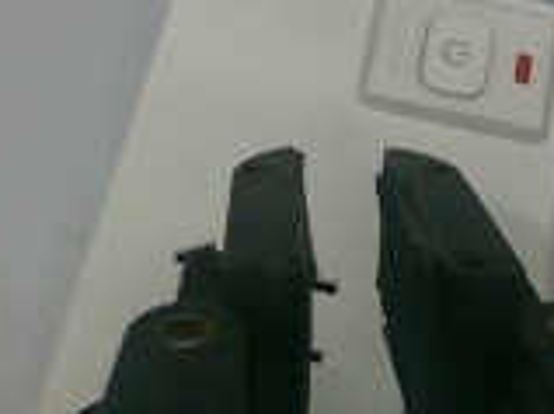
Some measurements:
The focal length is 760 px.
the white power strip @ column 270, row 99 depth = 0.149 m
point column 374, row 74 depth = 0.149 m
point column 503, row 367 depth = 0.074 m
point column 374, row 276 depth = 0.139 m
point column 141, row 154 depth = 0.147 m
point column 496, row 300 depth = 0.075 m
